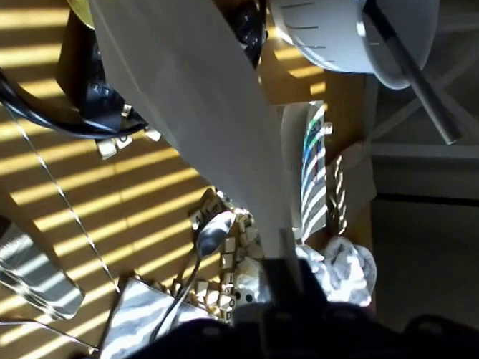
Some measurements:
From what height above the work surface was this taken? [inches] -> The camera is at 17.3 in.
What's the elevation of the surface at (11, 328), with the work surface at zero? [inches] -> It's 0.0 in up.
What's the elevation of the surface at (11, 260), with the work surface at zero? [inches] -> Its height is 2.3 in.
